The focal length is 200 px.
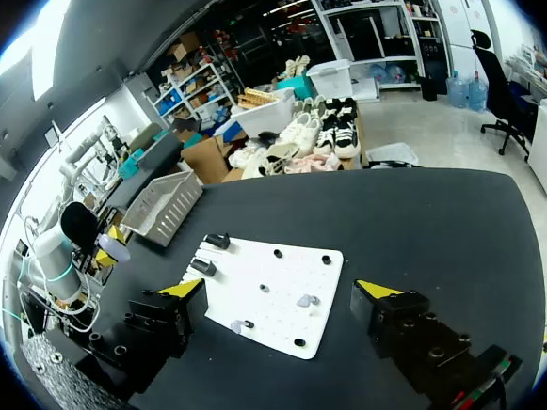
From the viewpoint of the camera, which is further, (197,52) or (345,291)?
(197,52)

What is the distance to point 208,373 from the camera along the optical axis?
214 millimetres

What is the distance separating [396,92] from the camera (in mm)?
2157

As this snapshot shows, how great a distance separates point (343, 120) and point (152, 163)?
130.1 centimetres

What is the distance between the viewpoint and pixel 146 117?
12.774ft

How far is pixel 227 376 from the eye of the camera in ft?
0.669

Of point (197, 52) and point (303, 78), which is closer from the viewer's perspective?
point (303, 78)

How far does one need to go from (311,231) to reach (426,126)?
2039 millimetres

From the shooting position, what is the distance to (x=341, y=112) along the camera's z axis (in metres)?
0.966

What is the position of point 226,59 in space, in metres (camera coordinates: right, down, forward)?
(-0.827, -2.502, 2.679)

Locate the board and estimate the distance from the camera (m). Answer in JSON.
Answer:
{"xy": [285, 331], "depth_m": 0.222}

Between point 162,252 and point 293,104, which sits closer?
point 162,252

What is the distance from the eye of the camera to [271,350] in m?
0.216

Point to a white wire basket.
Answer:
(164, 204)

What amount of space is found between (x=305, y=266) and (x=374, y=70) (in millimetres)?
3120

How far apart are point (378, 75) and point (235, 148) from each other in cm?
229.8

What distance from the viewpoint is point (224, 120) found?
329.6 centimetres

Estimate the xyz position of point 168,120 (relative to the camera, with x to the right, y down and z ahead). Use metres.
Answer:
(-2.692, -2.153, 4.229)

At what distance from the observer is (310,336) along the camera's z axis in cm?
20.5
